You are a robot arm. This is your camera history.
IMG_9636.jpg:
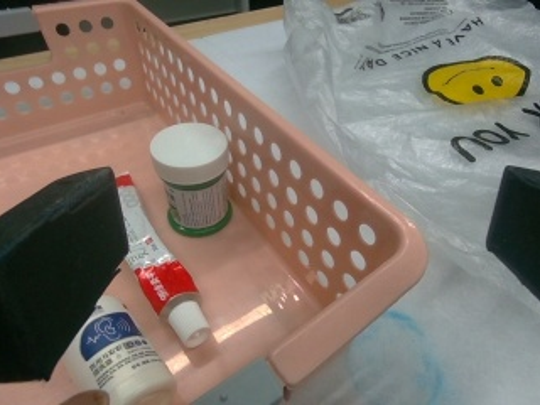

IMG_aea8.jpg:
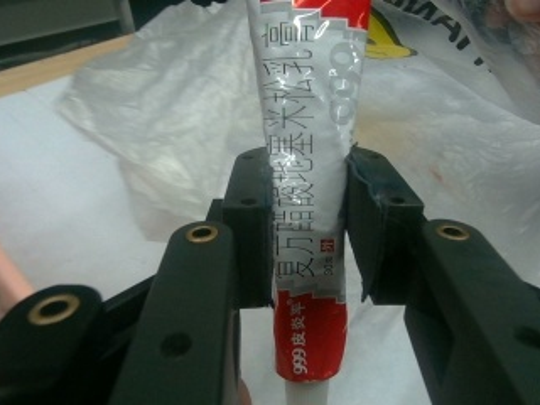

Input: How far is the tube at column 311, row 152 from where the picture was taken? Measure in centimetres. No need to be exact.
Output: 9 centimetres
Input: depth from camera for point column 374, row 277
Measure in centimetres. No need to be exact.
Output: 8 centimetres
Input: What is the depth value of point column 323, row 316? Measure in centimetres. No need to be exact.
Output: 10 centimetres
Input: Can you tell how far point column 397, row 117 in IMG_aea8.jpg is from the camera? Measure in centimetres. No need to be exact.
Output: 37 centimetres
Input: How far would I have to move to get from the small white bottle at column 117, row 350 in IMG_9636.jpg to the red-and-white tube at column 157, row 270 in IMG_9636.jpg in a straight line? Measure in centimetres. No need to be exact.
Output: 5 centimetres
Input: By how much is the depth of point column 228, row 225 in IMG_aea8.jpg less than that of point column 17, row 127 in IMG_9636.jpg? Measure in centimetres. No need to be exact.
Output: 20 centimetres
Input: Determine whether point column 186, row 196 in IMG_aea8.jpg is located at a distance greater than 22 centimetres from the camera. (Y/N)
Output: Y
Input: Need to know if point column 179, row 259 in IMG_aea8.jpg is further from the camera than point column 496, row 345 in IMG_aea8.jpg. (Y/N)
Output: Y
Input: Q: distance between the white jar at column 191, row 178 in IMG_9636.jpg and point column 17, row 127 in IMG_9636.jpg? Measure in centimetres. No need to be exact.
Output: 18 centimetres
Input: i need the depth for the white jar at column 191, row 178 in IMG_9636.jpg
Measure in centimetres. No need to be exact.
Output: 19 centimetres
